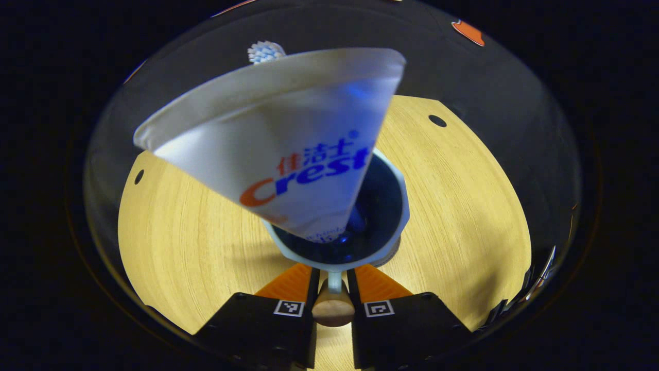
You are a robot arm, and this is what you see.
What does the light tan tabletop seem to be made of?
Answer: It seems to be made of wood or a wood-look laminate.
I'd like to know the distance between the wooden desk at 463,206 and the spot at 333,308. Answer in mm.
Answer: 264 mm
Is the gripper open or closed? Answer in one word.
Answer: Closed
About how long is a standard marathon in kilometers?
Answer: About 42 kilometers
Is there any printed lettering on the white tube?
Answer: Yes, there is.
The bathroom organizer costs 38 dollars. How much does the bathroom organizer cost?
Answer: 38 dollars
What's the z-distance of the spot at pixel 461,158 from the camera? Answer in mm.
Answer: 257 mm
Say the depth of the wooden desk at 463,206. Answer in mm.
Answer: 205 mm
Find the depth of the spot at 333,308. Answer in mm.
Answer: 63 mm
